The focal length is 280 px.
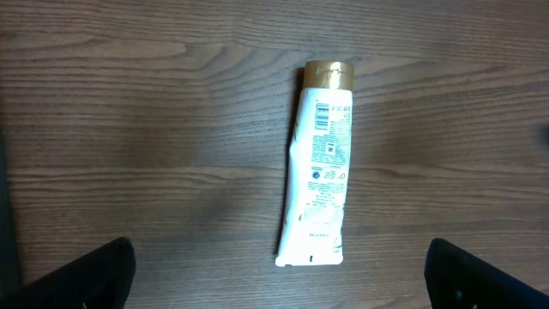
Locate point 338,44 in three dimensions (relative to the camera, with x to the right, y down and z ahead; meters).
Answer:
(0.067, -0.119, 0.296)

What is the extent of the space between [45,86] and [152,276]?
8.25 inches

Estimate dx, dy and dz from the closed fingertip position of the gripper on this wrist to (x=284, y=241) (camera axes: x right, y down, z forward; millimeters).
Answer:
(10, 55, 192)

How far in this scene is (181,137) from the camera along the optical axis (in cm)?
27.7

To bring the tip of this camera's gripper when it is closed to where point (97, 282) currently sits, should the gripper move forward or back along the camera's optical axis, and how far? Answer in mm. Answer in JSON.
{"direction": "back", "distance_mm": 18}

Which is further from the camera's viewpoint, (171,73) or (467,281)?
(171,73)

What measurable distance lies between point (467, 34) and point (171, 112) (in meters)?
0.343

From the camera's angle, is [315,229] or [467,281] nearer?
[467,281]

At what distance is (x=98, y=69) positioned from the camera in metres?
0.260

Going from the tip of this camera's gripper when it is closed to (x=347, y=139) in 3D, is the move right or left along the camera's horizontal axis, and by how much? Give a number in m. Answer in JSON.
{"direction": "right", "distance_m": 0.070}

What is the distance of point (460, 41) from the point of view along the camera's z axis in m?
0.319

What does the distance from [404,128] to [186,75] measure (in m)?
0.243

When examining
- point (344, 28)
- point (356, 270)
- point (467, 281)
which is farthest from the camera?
point (356, 270)

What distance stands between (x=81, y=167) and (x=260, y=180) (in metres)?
0.174

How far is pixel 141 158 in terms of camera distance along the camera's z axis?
273mm

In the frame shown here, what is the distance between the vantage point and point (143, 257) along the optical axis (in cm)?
28.1

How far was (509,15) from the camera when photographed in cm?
32.7

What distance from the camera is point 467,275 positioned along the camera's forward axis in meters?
0.071

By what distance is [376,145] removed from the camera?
312mm

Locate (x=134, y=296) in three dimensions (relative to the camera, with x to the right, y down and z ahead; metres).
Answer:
(-0.145, 0.145, 0.283)

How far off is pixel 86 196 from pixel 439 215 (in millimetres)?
388

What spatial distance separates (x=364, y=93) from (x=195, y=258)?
0.832ft

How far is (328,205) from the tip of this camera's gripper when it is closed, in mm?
191

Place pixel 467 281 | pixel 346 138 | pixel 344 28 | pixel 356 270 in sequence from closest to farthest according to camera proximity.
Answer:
pixel 467 281 → pixel 346 138 → pixel 344 28 → pixel 356 270

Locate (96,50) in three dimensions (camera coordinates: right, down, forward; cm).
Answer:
(-16.8, -9.9, 25.9)

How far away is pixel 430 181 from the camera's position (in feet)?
1.072
